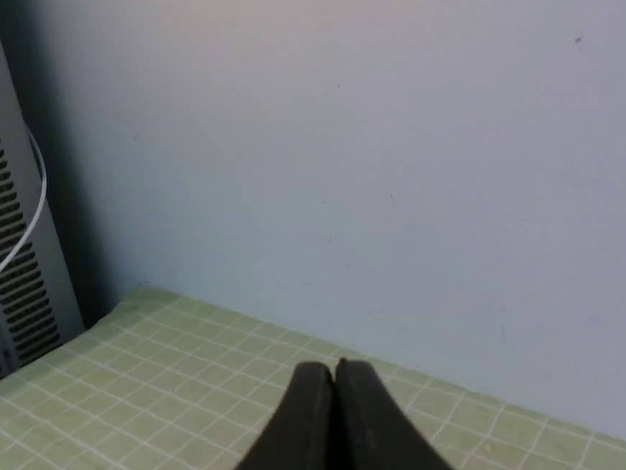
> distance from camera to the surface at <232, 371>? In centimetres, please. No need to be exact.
74 centimetres
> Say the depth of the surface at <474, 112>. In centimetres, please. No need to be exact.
55 centimetres
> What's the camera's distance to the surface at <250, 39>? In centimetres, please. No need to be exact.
66 centimetres
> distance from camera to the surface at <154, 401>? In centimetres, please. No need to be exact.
70 centimetres
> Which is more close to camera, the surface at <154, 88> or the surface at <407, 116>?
The surface at <407, 116>
